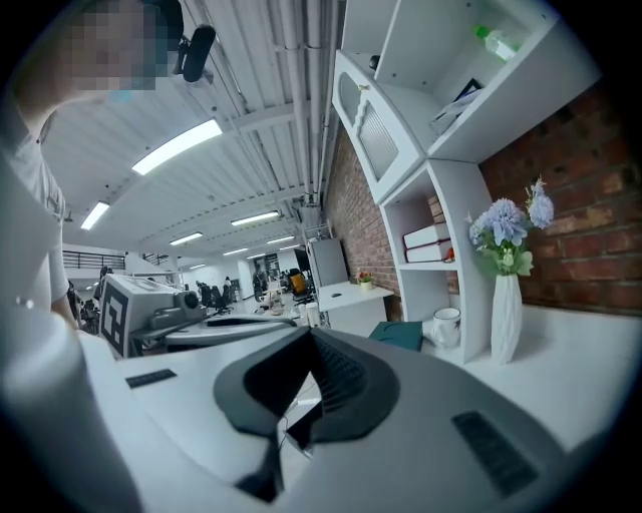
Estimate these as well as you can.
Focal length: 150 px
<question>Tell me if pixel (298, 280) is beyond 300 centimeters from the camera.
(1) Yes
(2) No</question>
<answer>(1) Yes</answer>
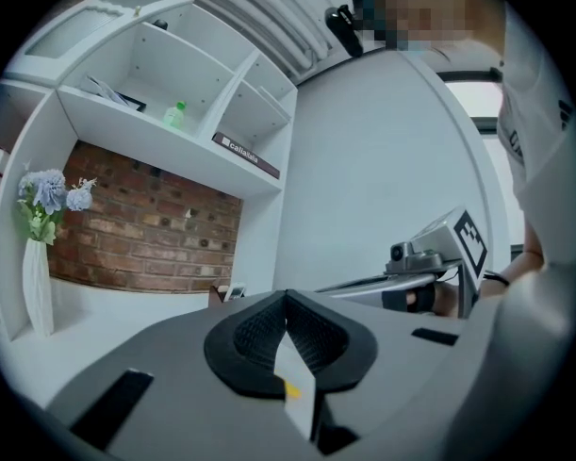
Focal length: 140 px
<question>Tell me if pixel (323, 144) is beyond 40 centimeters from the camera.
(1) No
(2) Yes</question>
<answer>(2) Yes</answer>
